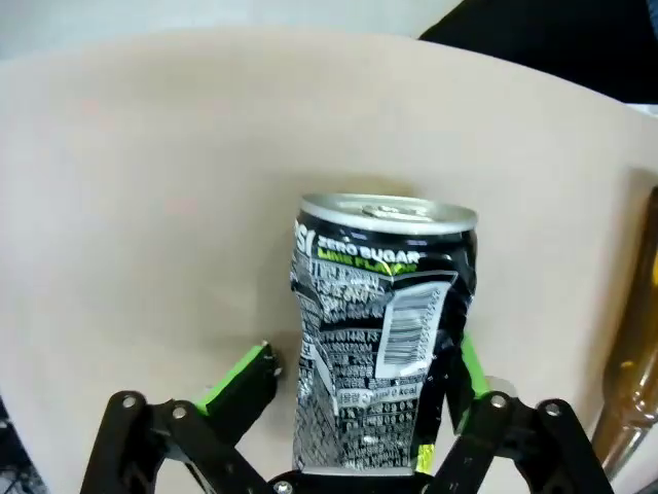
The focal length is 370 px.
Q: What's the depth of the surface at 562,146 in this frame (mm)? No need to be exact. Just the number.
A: 136
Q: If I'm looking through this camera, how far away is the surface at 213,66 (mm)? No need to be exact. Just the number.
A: 113
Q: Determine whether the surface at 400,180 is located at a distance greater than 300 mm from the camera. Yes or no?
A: No
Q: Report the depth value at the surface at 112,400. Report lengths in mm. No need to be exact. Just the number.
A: 93
